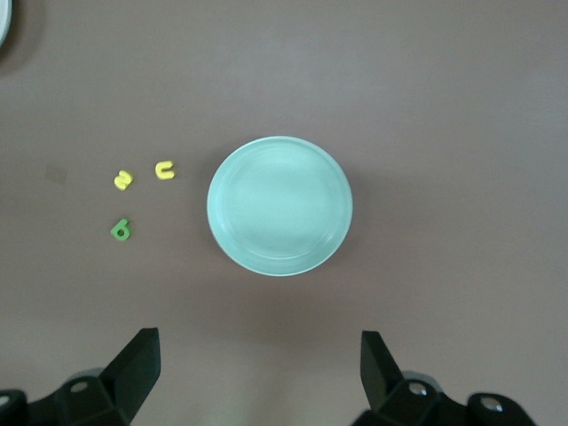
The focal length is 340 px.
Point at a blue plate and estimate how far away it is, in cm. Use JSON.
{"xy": [280, 201], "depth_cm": 48.8}
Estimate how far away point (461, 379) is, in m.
0.567
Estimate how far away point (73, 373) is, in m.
0.581
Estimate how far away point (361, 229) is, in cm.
50.1
